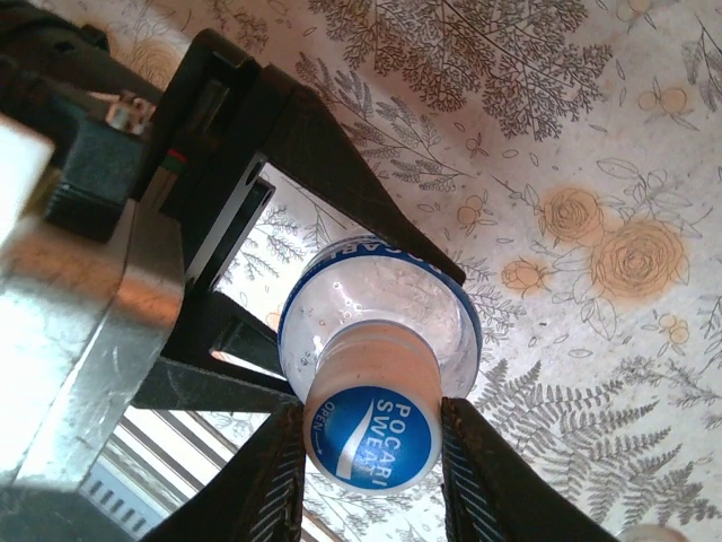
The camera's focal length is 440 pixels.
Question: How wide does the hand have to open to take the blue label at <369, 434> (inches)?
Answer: 1.0 inches, roughly.

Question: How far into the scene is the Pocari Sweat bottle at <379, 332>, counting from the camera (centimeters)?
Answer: It's roughly 10.6 centimeters from the lens.

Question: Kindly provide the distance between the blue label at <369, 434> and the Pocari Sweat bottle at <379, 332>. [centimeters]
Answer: Close to 2.5 centimeters.

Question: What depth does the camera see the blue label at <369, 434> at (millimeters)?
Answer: Roughly 90 millimeters.

